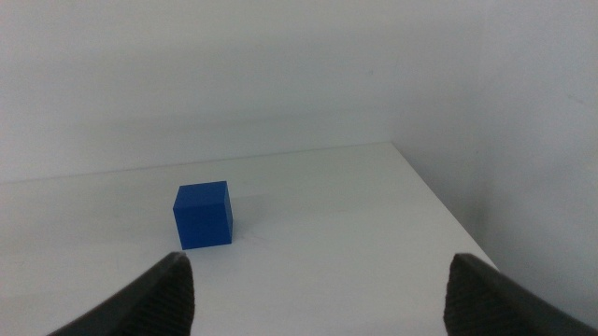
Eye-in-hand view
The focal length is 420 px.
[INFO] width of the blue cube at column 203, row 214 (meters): 0.057
